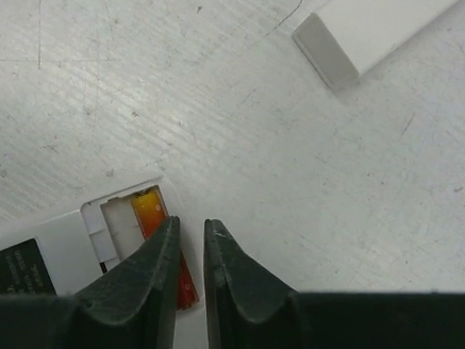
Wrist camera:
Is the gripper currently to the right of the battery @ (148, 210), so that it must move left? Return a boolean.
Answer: true
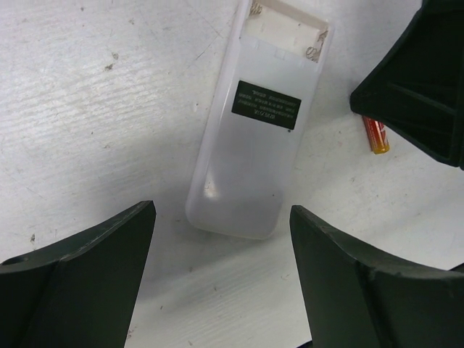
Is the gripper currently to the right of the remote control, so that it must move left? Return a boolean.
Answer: false
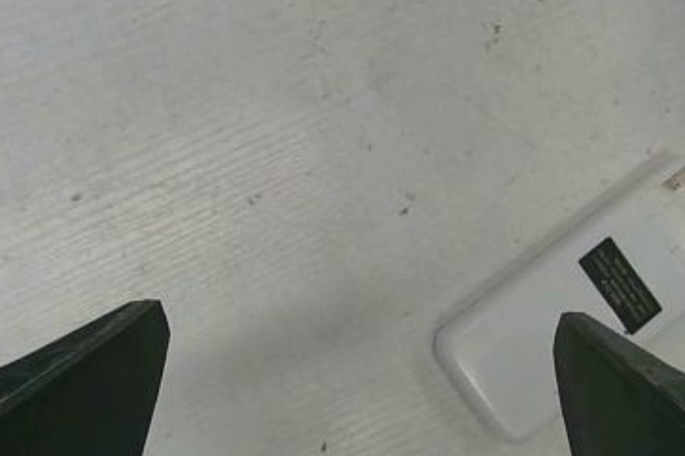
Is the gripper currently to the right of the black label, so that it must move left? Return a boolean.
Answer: false
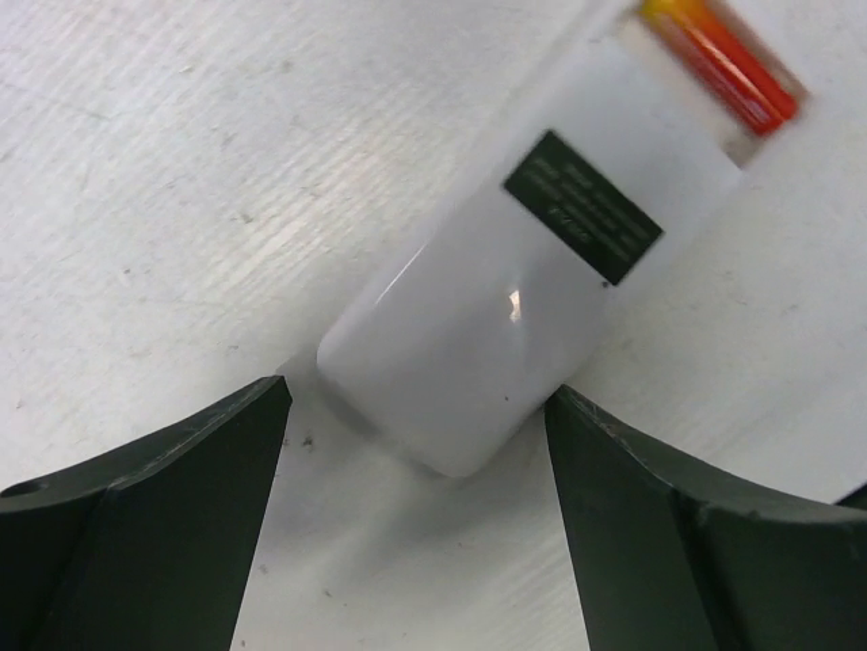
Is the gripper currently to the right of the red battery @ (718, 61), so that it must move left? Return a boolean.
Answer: false
